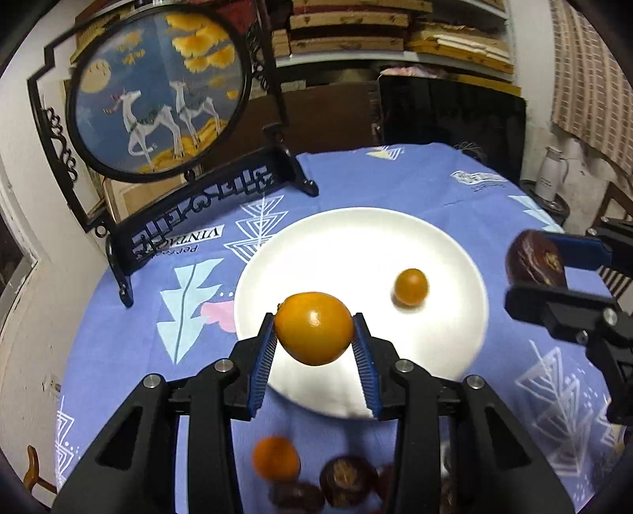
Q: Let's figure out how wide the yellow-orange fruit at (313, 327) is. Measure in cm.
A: approximately 3.5 cm
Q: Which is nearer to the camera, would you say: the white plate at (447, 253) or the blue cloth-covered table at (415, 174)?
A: the white plate
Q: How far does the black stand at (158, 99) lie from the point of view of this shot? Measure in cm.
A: approximately 24.6 cm
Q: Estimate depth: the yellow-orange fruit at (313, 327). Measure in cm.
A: approximately 10.0 cm
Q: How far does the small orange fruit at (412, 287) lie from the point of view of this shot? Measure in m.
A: approximately 0.216 m
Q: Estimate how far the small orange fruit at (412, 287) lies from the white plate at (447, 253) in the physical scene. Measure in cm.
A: approximately 8.1 cm
